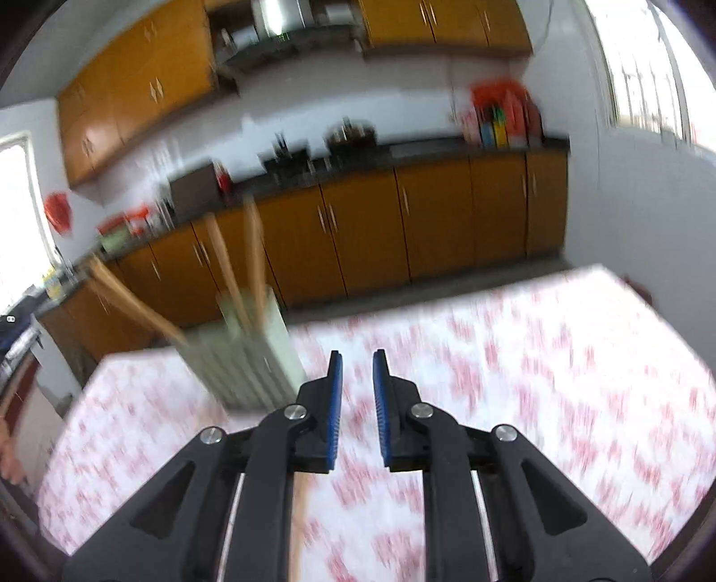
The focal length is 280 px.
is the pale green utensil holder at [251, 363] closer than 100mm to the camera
Nope

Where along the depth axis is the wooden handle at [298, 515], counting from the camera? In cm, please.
Somewhere near 20.5cm.

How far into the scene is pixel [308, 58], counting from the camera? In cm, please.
134.3cm or so.

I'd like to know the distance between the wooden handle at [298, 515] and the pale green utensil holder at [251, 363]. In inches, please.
Approximately 6.7in.

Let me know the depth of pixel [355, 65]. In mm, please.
The depth is 1391mm.

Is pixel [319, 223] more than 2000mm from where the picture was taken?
Nope

